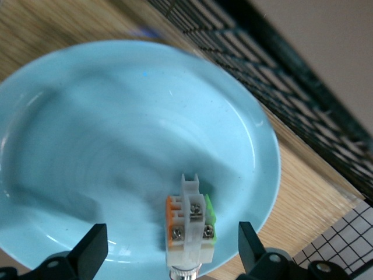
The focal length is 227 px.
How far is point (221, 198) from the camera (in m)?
0.168
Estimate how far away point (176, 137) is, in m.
0.143
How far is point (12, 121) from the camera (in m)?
0.116
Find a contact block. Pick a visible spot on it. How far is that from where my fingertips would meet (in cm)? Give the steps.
Where the fingertips would meet: pixel (173, 228), depth ≈ 16.4 cm
Contact block: pixel (187, 224), depth ≈ 13.6 cm
Ahead = object depth - fingertip depth = 13.6 - 16.4 = -2.8 cm
Right of the fingertips ≈ 1.0 cm
Down from the fingertips ≈ -1.3 cm
Distance = sqrt(ahead^2 + right^2 + down^2) = sqrt((-2.8)^2 + 1.0^2 + (-1.3)^2) = 3.2 cm
